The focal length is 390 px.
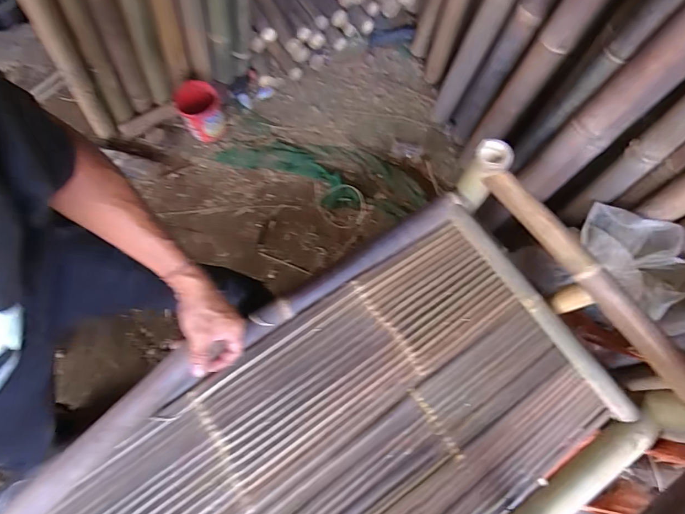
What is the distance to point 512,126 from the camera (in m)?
1.153

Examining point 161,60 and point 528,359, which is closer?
point 528,359

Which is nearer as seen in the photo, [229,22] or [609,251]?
[609,251]

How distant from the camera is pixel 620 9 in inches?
31.32

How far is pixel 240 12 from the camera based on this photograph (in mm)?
1274

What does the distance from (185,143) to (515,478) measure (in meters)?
1.392

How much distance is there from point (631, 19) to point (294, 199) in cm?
97.6

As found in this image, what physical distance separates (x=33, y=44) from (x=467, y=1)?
131.1 cm

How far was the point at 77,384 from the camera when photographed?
1155 mm

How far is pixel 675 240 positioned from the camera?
0.843 meters

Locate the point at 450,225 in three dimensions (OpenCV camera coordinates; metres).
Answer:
(0.263, -0.077, 0.946)

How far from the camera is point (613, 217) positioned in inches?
37.01

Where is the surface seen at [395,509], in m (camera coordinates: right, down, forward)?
(0.103, 0.488, 0.752)

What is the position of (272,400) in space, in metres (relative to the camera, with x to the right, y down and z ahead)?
(-0.148, 0.302, 0.819)

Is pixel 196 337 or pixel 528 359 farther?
pixel 528 359

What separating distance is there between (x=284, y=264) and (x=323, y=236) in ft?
0.522

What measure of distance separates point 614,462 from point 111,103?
168.1 centimetres

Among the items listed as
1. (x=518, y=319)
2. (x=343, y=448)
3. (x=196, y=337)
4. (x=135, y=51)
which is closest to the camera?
(x=196, y=337)

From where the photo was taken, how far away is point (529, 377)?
83.4 centimetres

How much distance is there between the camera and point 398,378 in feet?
2.720

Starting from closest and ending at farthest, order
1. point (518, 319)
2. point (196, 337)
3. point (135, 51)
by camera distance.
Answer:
point (196, 337), point (518, 319), point (135, 51)

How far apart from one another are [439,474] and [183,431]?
1.715 ft

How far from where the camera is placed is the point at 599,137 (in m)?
0.876
